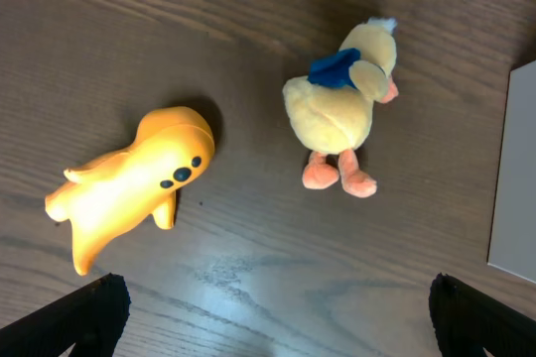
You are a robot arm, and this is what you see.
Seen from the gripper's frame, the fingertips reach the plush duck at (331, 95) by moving 42 millimeters to the right, 22 millimeters up and 175 millimeters forward.
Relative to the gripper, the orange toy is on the left.
